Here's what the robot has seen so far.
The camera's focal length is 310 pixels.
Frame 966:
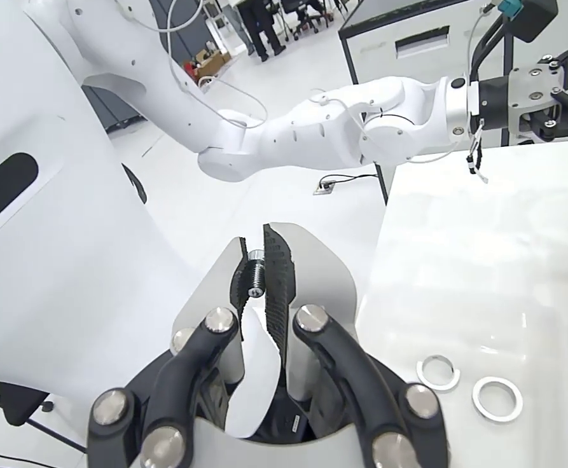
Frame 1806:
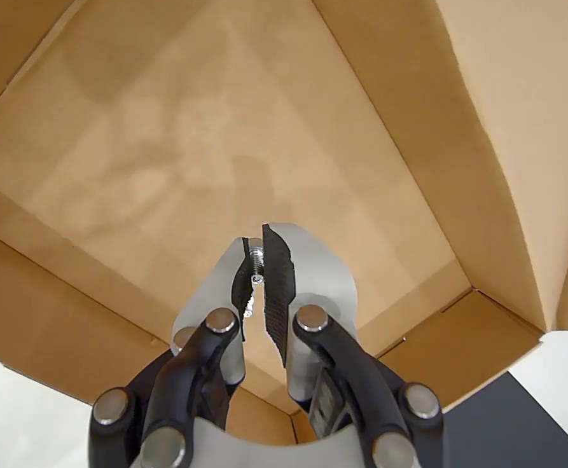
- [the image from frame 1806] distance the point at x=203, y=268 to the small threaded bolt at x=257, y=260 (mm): 81
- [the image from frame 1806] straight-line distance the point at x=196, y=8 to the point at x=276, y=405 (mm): 289
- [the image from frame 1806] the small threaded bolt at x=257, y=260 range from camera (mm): 128
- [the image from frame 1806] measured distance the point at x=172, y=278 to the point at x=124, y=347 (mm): 49
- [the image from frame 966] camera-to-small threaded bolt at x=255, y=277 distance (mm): 120
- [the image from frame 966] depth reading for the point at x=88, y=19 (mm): 308
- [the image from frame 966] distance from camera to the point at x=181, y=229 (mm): 2201
